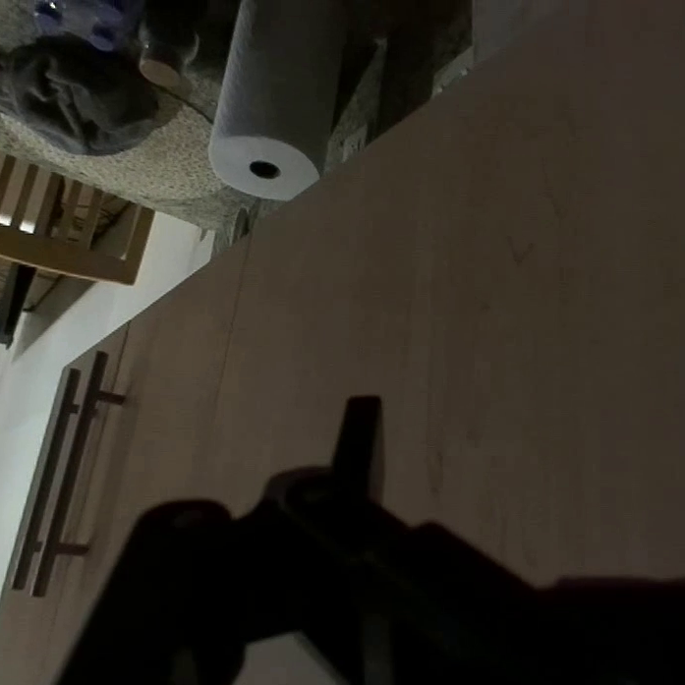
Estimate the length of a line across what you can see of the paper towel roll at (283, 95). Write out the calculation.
Actual span ~ 14.9 cm
Edges: (222, 83), (333, 105)
Span in the image = sqrt((333 - 222)**2 + (105 - 83)**2) = 113 px
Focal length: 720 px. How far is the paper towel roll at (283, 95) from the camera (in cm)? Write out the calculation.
Depth = focal length * actual span / span in the image = 720 * 14.9 / 113 = 94.9 cm
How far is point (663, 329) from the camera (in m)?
0.202
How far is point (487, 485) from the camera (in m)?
0.240
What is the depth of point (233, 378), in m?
0.444
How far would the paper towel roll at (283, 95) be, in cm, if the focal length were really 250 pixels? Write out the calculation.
Depth = focal length * actual span / span in the image = 250 * 14.9 / 113 = 33.0 cm
